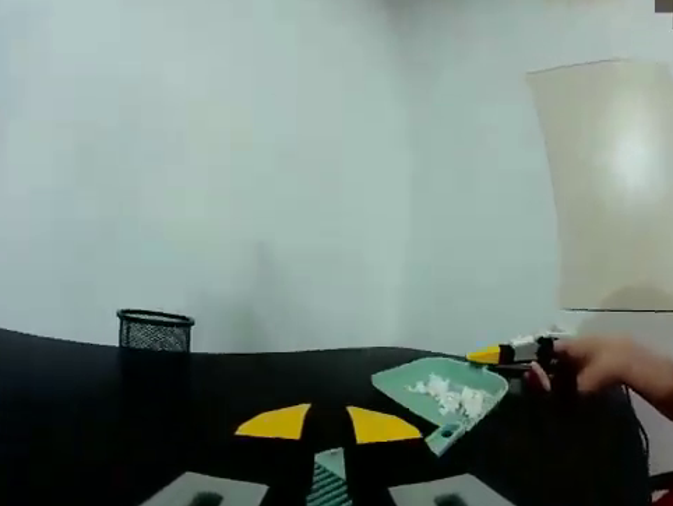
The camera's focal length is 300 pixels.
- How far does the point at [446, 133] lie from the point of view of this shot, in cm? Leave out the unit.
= 90.1
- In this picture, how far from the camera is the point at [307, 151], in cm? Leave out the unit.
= 73.6
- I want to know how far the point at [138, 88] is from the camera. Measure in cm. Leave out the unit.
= 44.5
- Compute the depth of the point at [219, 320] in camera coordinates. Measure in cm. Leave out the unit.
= 56.6
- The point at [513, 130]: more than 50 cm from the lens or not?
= Yep
